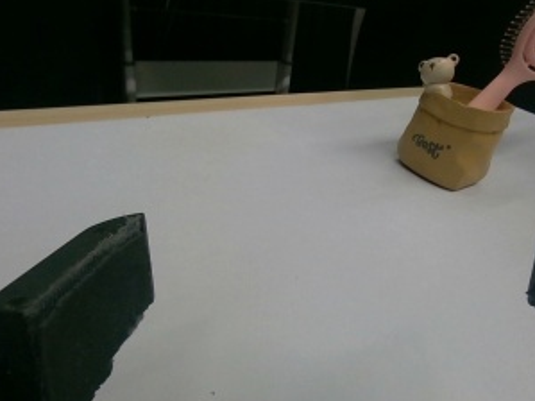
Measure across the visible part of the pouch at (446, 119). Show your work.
Actual span ~ 7.5 cm
Endpoints: (417, 107), (498, 142)
Span in the image = sqrt((498 - 417)**2 + (142 - 107)**2) = 88 px
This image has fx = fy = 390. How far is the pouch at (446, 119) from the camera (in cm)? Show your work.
Distance = focal length * actual span / span in the image = 390 * 7.5 / 88 = 33.2 cm
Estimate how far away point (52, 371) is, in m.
0.056
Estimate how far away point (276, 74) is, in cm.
196.0
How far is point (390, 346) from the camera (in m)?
0.195
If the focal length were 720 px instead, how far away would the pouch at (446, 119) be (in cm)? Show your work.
Distance = focal length * actual span / span in the image = 720 * 7.5 / 88 = 61.4 cm
